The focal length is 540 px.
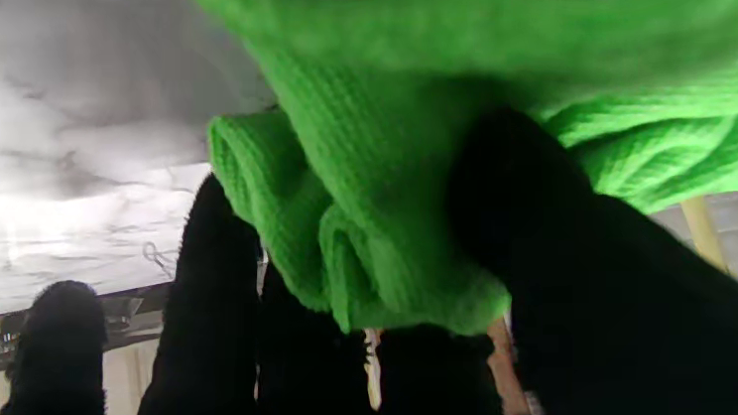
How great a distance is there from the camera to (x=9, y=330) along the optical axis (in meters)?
0.47

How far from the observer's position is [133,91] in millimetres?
92

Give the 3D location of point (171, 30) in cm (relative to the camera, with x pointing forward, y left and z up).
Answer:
(7.5, 2.9, 2.6)

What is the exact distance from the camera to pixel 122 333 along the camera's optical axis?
0.50 metres

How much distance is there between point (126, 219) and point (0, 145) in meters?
0.10

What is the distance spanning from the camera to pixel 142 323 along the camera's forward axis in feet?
1.67

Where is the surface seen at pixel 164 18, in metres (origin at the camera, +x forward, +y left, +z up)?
(0.072, 0.029, 0.027)

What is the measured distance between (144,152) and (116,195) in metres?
0.04

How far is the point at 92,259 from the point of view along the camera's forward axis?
0.882 feet

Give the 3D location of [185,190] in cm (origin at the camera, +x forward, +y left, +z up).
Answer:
(17.4, 6.1, 0.6)

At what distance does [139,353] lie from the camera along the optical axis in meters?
0.50

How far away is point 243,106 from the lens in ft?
0.37

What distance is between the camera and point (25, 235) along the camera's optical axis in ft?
0.60

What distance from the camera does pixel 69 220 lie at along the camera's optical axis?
0.574ft
